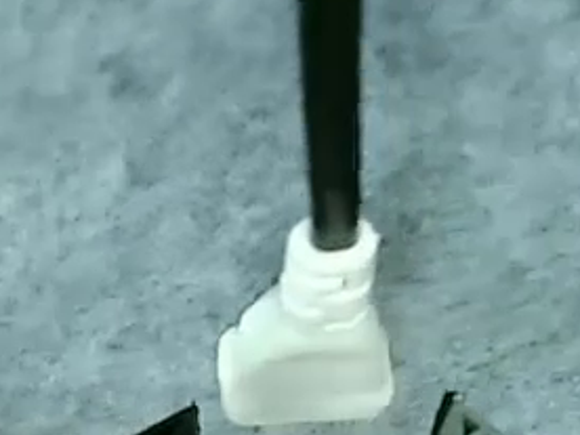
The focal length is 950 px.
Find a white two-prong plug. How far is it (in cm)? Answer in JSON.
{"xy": [307, 358], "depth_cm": 12.7}
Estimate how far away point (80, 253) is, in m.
0.12
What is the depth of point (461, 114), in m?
0.11
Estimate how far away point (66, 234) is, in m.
0.12
